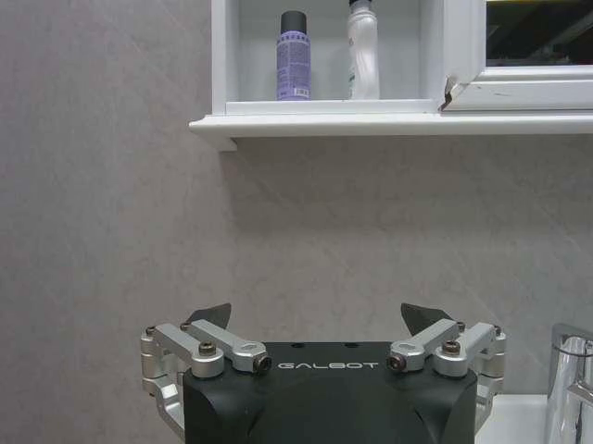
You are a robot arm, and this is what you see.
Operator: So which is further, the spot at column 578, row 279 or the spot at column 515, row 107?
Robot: the spot at column 578, row 279
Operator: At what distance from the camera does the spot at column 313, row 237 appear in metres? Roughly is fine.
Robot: approximately 0.55 m
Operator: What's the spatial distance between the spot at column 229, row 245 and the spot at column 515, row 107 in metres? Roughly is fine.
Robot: approximately 0.42 m
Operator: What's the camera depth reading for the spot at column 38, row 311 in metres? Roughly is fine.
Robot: approximately 0.57 m
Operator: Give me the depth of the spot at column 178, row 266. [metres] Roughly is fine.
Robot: approximately 0.56 m
